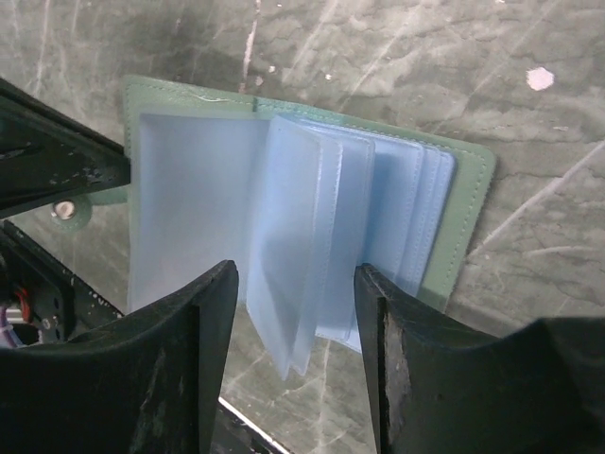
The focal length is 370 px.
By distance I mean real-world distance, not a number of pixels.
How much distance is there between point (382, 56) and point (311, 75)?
0.032m

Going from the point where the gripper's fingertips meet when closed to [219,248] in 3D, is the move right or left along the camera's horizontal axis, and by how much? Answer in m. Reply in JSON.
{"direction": "left", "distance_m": 0.040}

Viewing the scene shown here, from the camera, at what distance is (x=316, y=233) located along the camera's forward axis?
0.466ft

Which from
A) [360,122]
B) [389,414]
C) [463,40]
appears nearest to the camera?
[389,414]

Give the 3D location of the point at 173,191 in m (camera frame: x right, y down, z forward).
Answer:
(-0.059, -0.014, 0.161)

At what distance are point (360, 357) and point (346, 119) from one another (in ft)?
0.361

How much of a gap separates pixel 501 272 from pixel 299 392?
0.419 ft

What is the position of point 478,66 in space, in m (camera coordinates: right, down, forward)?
(0.057, -0.053, 0.125)

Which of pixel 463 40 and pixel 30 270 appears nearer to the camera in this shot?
pixel 463 40

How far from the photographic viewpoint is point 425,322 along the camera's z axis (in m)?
0.084

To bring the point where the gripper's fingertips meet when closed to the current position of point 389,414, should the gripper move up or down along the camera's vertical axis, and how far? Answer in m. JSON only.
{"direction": "down", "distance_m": 0.035}

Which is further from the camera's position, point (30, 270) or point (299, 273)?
point (30, 270)

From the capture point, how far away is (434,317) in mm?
87

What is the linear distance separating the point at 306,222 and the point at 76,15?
209 millimetres

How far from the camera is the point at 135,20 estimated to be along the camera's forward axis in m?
0.202

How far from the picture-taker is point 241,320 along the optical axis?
0.215 m

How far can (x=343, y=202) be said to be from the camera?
141 mm

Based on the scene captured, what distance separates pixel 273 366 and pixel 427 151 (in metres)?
0.146

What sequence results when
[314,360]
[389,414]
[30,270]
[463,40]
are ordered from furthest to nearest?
[30,270], [314,360], [463,40], [389,414]

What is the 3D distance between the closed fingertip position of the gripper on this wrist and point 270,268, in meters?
0.024

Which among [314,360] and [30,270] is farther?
[30,270]

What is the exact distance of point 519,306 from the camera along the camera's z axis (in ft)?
0.446

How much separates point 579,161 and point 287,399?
18.2 cm

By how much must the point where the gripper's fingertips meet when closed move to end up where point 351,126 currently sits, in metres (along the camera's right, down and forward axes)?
(0.020, -0.057, 0.003)

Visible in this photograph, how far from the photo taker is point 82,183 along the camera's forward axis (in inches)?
6.32

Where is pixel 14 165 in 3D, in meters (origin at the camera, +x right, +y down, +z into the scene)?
(-0.115, -0.023, 0.144)

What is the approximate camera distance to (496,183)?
13.0 cm
